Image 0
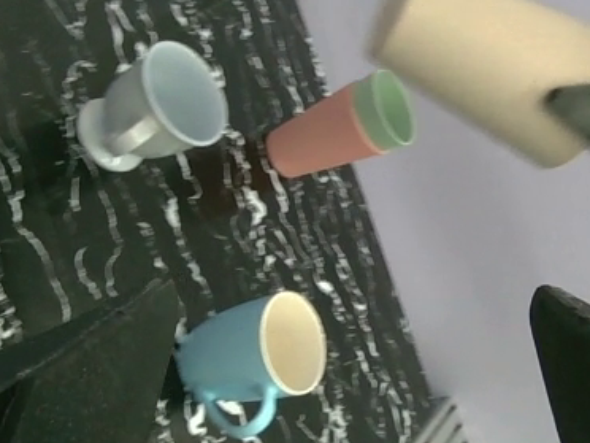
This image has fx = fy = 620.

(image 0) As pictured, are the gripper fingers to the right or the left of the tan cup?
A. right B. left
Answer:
B
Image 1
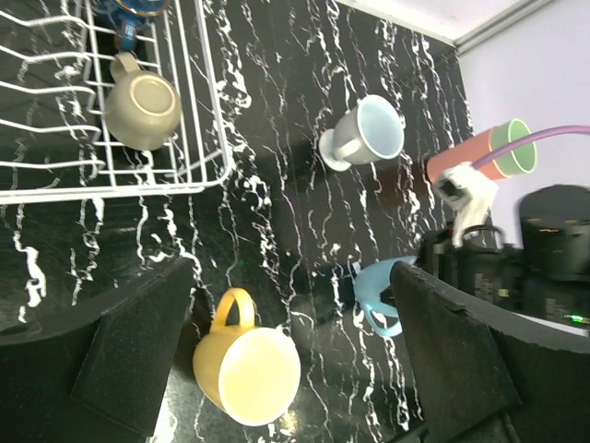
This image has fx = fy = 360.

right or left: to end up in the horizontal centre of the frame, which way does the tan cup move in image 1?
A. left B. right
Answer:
B
